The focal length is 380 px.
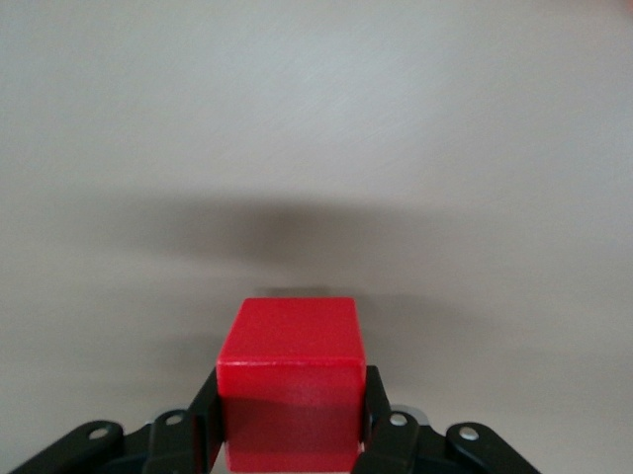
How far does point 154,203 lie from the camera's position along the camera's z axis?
7.68 inches

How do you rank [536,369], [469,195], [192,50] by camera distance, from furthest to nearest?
1. [536,369]
2. [469,195]
3. [192,50]

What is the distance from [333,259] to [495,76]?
0.122 metres

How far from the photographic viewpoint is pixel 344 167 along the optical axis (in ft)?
0.639

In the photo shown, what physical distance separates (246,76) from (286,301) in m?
0.109

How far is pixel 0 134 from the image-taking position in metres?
0.185

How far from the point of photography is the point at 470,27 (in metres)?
0.182

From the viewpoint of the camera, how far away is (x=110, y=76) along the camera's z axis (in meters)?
0.181

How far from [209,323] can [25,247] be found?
0.102 m

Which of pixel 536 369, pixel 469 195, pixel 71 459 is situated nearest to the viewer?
pixel 71 459

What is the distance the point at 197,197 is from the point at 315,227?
62mm

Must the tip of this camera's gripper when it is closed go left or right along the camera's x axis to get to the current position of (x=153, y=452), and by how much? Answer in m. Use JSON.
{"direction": "left", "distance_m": 0.031}

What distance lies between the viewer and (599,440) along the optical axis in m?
0.238

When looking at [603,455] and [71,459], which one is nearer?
[71,459]

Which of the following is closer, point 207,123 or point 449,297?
point 207,123

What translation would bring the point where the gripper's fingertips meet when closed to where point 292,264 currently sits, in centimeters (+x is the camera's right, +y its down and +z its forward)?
(-0.4, -5.0, 4.0)

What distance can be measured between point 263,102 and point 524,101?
0.428 ft

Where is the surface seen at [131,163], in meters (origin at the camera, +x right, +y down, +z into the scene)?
(-0.094, -0.039, 0.190)

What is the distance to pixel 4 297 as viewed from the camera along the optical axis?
0.203m

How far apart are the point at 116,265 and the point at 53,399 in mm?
91

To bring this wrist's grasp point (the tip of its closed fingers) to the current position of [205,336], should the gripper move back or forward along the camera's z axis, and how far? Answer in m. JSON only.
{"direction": "forward", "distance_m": 0.048}

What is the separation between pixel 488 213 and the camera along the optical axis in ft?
0.666

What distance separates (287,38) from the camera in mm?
180

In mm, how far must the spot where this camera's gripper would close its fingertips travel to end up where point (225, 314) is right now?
65

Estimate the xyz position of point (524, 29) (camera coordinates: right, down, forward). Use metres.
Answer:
(0.099, -0.103, 0.184)

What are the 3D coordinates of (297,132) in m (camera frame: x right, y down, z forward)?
(-0.011, -0.054, 0.190)

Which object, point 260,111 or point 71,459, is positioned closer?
point 71,459
